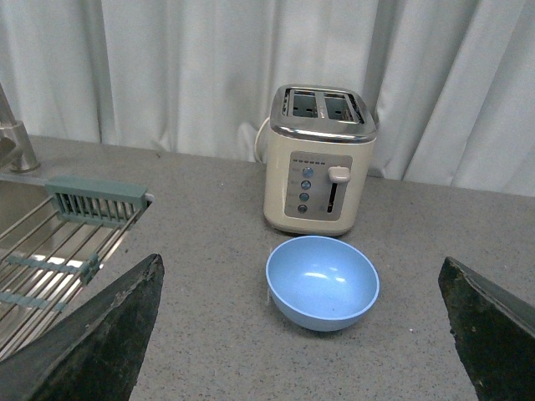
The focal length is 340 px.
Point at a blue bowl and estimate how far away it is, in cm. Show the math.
Location: (322, 281)
Edges: (282, 243), (358, 319)
Apparent size = √((358 − 282)² + (319 − 243)²) = 107 px
Actual size ≈ 13.5 cm
Depth = focal length × actual size ÷ apparent size = 340 × 13.5 ÷ 107 = 42.9 cm
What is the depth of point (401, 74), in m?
0.593
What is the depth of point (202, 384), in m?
0.339
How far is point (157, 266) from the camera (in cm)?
9.5
